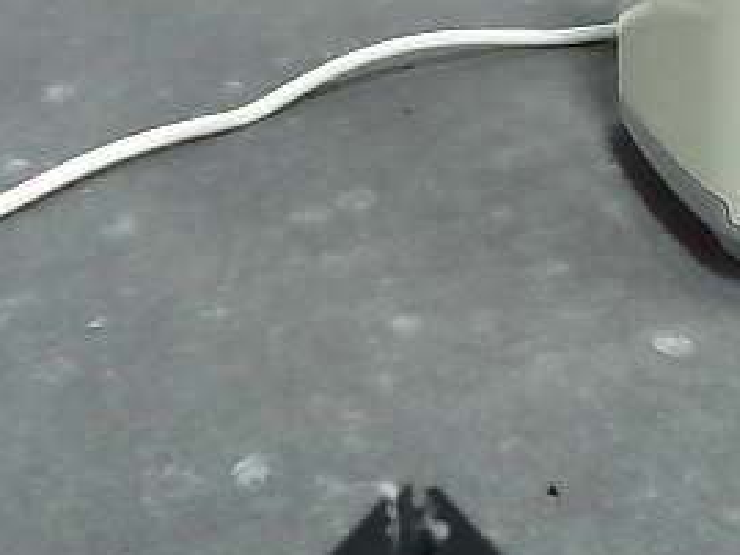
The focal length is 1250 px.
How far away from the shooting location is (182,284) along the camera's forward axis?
41.2cm

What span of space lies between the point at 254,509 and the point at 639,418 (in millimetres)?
103

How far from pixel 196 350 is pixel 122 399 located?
0.093ft

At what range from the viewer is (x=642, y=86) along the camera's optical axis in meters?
0.410

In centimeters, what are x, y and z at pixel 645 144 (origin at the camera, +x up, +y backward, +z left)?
(4.5, -41.5, -9.2)

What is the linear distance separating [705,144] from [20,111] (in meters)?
0.311

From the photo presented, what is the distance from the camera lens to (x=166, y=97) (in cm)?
54.5

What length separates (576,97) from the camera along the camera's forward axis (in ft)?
1.643

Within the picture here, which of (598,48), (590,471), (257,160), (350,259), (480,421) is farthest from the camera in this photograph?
(598,48)

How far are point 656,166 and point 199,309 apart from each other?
0.156 meters

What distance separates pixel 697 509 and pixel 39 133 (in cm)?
33.5

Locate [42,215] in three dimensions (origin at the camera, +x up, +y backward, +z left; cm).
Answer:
(2.3, -46.2, 12.0)

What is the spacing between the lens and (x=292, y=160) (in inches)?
18.96

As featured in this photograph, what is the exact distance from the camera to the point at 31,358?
0.384 m

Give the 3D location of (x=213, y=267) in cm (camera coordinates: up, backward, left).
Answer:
(0.3, -41.8, 5.2)

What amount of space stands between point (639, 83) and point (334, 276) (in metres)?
0.120

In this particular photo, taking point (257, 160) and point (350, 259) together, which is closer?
point (350, 259)

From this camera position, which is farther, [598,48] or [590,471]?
[598,48]

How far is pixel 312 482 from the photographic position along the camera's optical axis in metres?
0.321

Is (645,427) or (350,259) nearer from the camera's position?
(645,427)

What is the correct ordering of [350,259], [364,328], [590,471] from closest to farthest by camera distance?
[590,471]
[364,328]
[350,259]

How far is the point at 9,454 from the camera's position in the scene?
1.133ft

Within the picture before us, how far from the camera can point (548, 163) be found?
45.6 centimetres
